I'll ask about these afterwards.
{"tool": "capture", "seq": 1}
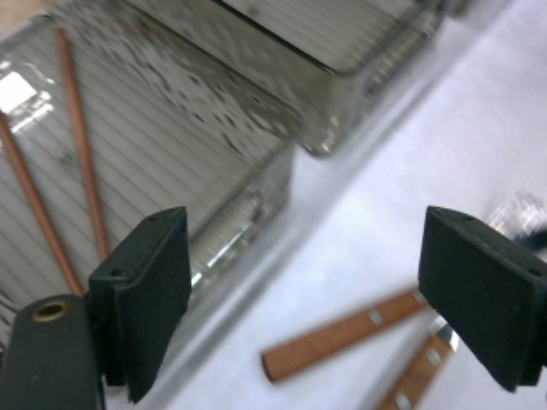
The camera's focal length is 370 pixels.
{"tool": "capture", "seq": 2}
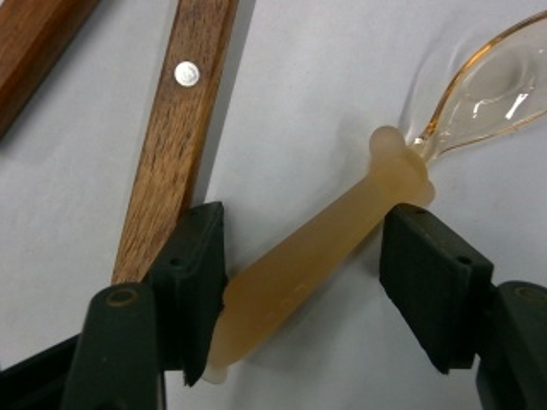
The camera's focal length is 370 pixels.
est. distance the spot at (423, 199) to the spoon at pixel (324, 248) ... 3.1 cm.
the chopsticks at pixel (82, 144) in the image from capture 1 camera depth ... 24.1 cm.
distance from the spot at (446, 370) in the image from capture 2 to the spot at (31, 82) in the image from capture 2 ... 12.0 cm.
